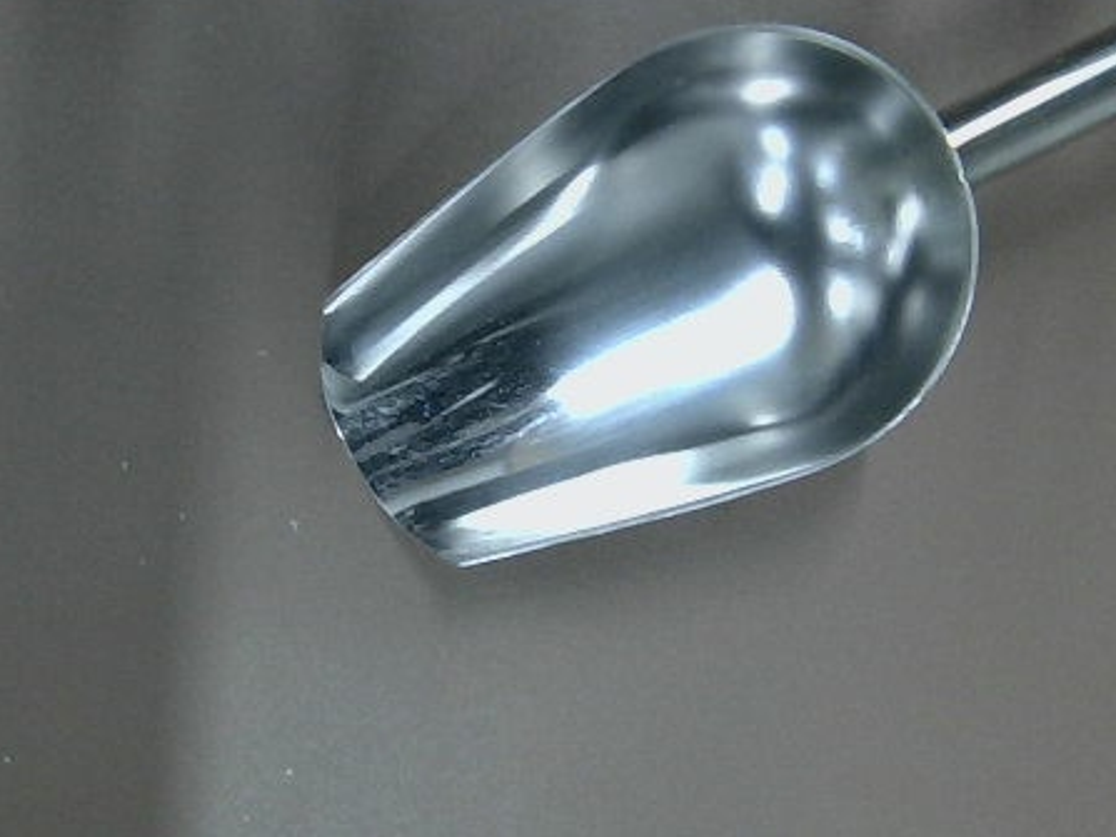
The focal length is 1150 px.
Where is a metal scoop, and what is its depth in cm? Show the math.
Position in the image: (660, 401)
Endpoints: (739, 28), (875, 438)
Size in pixels = √((875 − 739)² + (438 − 28)²) = 432 px
True size ≈ 9.2 cm
Distance from the camera = focal length × true size / size in pixels = 1150 × 9.2 / 432 = 24.5 cm
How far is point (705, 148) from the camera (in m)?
0.255
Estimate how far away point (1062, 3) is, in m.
0.281
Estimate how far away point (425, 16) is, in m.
0.275
